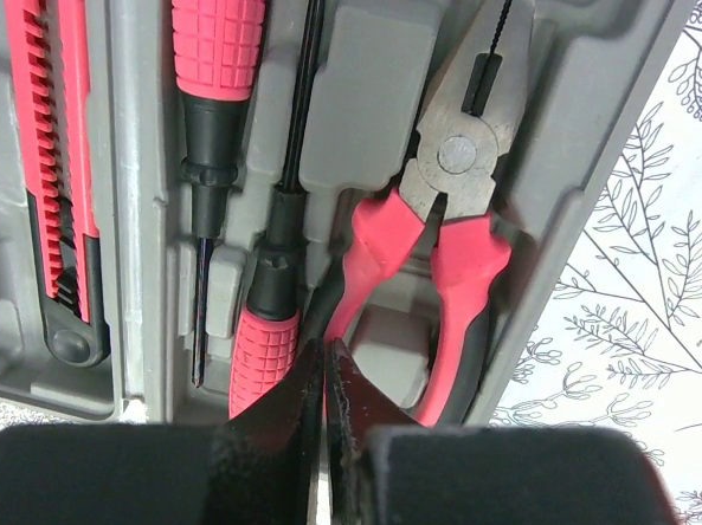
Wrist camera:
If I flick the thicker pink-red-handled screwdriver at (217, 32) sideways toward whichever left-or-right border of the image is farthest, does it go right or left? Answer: right
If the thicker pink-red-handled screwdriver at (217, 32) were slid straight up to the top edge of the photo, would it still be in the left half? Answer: yes
